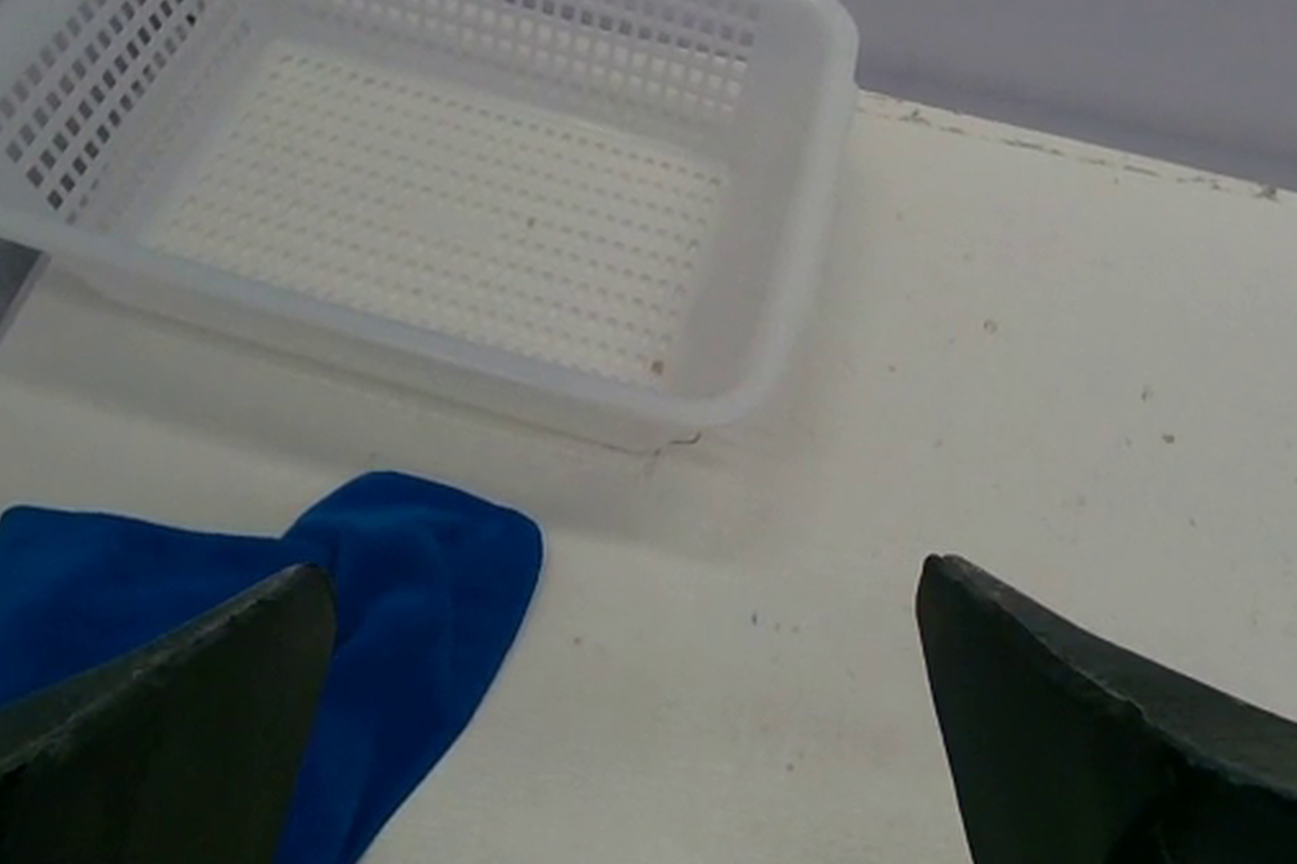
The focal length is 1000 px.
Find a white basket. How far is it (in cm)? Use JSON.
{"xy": [457, 139], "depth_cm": 54.2}
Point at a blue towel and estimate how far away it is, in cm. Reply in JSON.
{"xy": [437, 567], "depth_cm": 40.6}
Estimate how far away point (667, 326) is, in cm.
50.2
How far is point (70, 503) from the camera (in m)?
0.41
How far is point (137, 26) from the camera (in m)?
0.47
